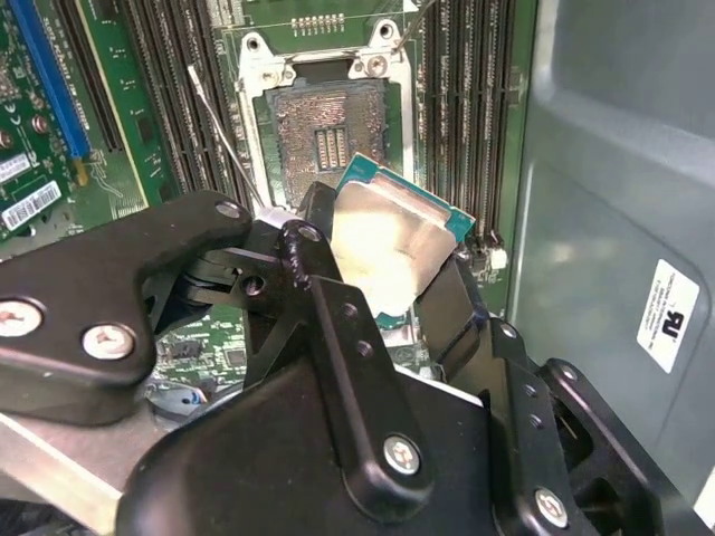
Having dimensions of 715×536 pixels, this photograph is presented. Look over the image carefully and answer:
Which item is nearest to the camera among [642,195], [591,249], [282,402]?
[282,402]

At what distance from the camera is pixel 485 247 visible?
0.745 feet

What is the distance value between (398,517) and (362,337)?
30 millimetres

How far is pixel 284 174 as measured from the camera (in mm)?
213

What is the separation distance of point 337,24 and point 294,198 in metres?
0.08

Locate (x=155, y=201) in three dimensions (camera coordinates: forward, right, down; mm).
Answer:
(191, -87, -28)

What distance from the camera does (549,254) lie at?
0.670 ft

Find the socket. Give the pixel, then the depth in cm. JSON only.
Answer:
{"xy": [325, 139], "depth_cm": 20.6}

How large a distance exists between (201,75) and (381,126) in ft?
0.27

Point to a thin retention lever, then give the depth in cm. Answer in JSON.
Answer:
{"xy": [226, 141], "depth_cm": 20.4}

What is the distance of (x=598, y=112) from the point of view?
0.508 ft

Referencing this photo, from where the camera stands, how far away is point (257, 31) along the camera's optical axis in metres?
0.18

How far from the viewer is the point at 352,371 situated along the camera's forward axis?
7.1cm

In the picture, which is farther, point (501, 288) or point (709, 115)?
point (501, 288)

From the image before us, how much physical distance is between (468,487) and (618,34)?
5.81 inches

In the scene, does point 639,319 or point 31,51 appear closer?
point 639,319

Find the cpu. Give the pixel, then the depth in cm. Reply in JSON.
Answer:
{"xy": [397, 251], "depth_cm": 14.5}

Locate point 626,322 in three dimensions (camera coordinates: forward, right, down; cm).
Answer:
(14.7, 9.1, 1.9)

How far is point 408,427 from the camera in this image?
66 mm

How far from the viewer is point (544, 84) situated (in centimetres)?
19.2
